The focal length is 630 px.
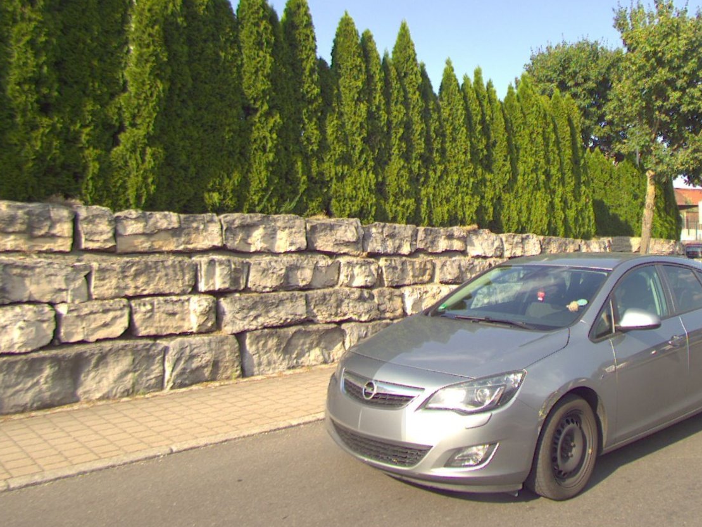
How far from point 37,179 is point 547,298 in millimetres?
5148

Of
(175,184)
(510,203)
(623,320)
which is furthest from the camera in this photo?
(510,203)

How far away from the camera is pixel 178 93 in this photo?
772 centimetres

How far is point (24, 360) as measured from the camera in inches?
231

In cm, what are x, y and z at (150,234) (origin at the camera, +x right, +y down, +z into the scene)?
(-217, -30, 705)

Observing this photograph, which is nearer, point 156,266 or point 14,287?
point 14,287

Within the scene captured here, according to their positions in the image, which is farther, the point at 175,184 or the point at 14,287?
the point at 175,184

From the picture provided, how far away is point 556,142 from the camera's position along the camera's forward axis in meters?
13.3

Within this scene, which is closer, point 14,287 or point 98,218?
point 14,287

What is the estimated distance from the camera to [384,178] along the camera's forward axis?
32.1ft

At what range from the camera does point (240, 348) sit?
7.38m

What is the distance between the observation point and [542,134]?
12895mm

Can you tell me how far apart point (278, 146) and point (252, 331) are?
8.25ft

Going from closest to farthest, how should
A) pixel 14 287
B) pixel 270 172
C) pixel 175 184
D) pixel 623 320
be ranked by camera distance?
pixel 623 320, pixel 14 287, pixel 175 184, pixel 270 172

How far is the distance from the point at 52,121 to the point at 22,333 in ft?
7.05

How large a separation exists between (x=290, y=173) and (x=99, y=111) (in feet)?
8.46

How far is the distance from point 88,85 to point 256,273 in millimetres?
2693

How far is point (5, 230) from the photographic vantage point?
6183 mm

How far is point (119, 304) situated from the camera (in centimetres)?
656

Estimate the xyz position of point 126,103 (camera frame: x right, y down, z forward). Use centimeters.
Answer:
(-247, -171, 714)

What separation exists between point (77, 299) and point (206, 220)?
167 cm

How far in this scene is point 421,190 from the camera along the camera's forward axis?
10.3 metres

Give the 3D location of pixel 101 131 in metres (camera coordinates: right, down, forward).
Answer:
(-2.71, -1.39, 7.10)
